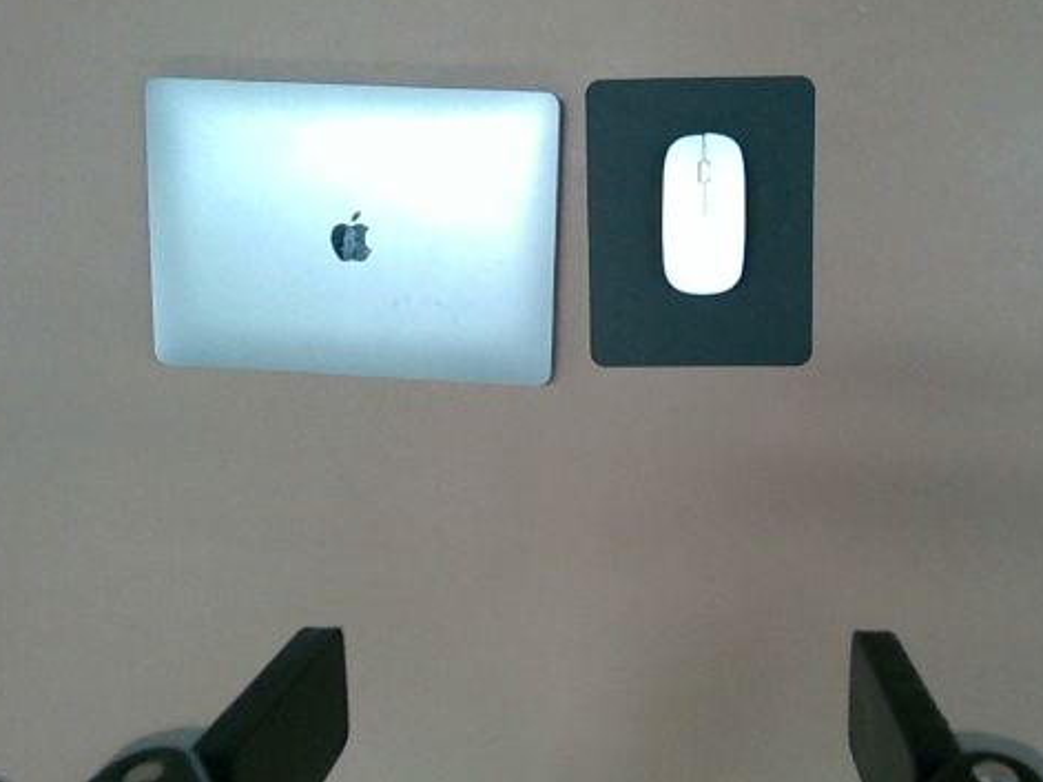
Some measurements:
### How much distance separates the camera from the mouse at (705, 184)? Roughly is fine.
61 centimeters.

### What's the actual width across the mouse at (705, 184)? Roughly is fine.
6 centimeters

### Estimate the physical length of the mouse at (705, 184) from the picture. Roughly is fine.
It comes to about 12 centimeters.

